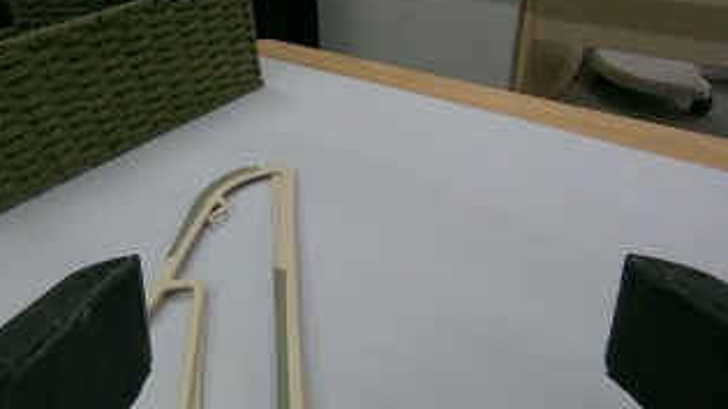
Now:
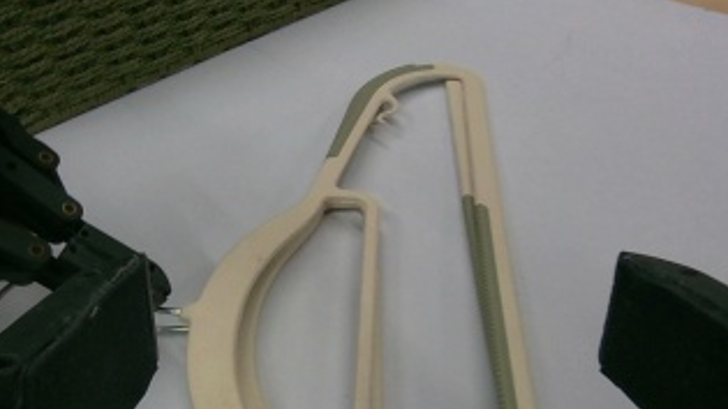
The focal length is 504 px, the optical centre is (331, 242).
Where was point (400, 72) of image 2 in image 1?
[233, 176]
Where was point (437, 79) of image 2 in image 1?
[263, 176]
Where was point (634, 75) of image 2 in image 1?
[411, 161]
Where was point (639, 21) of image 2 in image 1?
[421, 119]
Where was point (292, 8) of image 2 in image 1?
[150, 127]
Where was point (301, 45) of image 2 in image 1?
[158, 157]
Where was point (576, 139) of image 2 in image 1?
[363, 216]
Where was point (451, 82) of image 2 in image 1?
[274, 176]
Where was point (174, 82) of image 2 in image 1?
[45, 198]
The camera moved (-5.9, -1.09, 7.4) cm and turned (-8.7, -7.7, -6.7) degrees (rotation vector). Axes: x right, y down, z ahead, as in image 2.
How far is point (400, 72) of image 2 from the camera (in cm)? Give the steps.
In image 1: (233, 176)
Lens distortion: small
Corrected for the turn = (233, 176) rotated by (8.7, 7.7, 6.7) degrees = (313, 90)
Shift in x = 313 - 400 = -87 px
Pixels from centre = 313 - 331 = -18 px
Depth = (focal length × move right - pixels from centre × move ahead) / shift = (504 × (-5.9) - (-18) × 7.4) / (-87) = (-2973.6 - (-133.2)) / (-87) = -2840.4 / (-87) = 32.6 cm
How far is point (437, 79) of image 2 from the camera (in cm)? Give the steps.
In image 1: (263, 176)
Lens distortion: small
Corrected for the turn = (263, 176) rotated by (8.7, 7.7, 6.7) degrees = (343, 93)
Shift in x = 343 - 437 = -94 px
Pixels from centre = 343 - 331 = 12 px
Depth = (focal length × move right - pixels from centre × move ahead) / shift = (504 × (-5.9) - 12 × 7.4) / (-94) = (-2973.6 - 88.8) / (-94) = -3062.4 / (-94) = 32.6 cm
